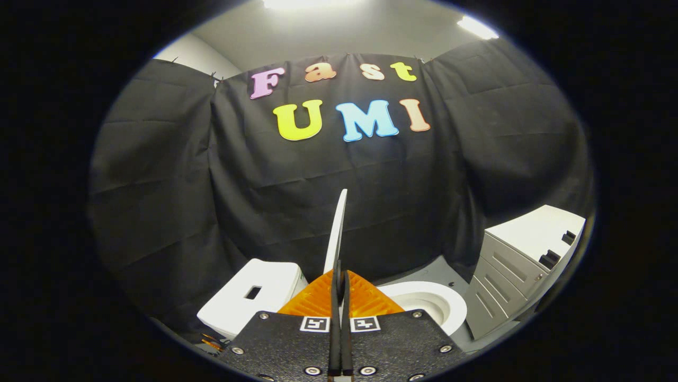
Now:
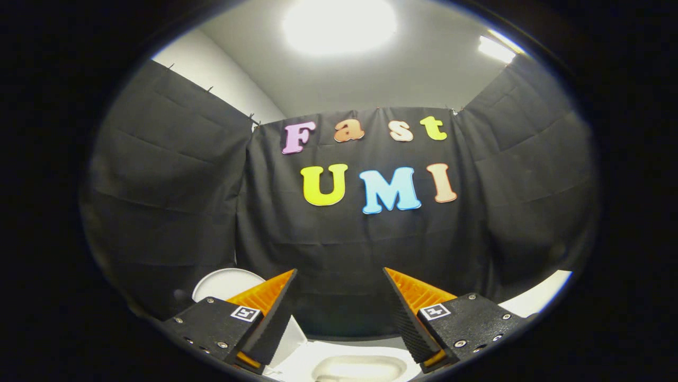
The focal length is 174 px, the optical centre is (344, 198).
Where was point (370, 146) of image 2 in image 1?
[343, 84]
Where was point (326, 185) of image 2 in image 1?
[302, 120]
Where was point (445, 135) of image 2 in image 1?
[414, 77]
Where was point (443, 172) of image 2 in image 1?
[415, 106]
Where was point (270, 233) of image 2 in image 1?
[250, 179]
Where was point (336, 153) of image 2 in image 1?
[308, 91]
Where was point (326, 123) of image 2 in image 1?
[295, 68]
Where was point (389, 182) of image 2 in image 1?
[365, 112]
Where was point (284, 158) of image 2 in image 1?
[254, 102]
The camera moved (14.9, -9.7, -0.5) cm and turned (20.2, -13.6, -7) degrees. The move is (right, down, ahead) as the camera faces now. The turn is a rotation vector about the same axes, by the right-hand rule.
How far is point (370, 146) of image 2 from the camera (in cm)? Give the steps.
Match in image 1: (343, 84)
Lens distortion: too large to triangulate
Depth by eye ~ 117.4 cm
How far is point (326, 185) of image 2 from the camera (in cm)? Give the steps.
Match in image 1: (302, 120)
Lens distortion: too large to triangulate
Depth by eye ~ 112.0 cm
